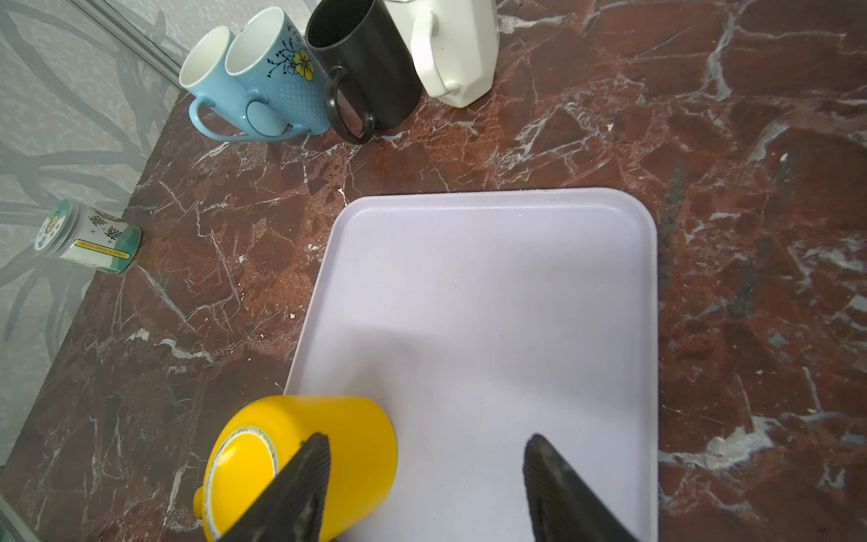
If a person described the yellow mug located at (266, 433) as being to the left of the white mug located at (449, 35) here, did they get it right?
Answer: yes
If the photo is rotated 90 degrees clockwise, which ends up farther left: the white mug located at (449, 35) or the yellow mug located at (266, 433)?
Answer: the yellow mug
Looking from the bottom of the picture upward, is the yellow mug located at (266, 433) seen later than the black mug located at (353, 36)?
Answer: no
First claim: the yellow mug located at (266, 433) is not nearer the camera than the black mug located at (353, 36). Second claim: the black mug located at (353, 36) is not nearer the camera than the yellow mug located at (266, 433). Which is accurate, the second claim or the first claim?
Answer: the second claim
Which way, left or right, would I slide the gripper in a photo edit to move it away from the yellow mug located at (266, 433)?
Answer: right
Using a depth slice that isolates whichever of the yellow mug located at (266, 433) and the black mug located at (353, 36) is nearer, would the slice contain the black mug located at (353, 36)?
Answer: no
